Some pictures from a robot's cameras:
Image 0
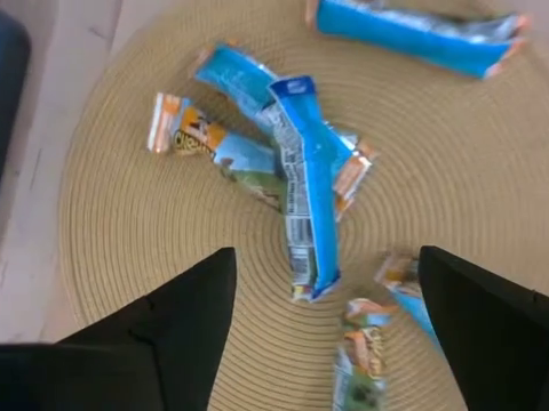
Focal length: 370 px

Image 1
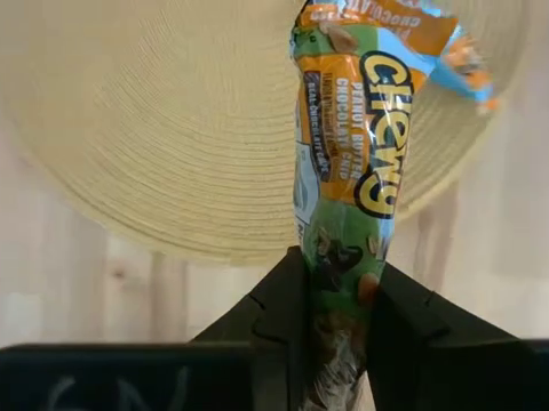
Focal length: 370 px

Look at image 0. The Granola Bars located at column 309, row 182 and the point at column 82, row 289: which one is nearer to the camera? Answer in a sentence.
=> That would be the Granola Bars located at column 309, row 182.
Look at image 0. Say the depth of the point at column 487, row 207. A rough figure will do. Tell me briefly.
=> Maybe 23 cm.
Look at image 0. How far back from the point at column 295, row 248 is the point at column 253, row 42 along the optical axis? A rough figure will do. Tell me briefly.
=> 3 cm more distance.
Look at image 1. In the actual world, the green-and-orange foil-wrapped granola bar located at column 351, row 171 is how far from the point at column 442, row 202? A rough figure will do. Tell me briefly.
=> About 19 cm apart.
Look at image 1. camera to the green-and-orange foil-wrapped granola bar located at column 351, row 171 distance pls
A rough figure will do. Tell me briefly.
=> Approximately 7 cm.
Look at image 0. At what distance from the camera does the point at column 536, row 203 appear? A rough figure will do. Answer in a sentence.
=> The camera is 22 cm from the point at column 536, row 203.
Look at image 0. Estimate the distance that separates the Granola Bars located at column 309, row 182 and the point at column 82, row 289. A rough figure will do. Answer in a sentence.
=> It comes to 19 cm.
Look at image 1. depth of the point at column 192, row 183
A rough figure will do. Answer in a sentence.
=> I'd estimate 25 cm.
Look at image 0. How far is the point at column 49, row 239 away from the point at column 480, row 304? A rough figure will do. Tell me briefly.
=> 29 cm or so.
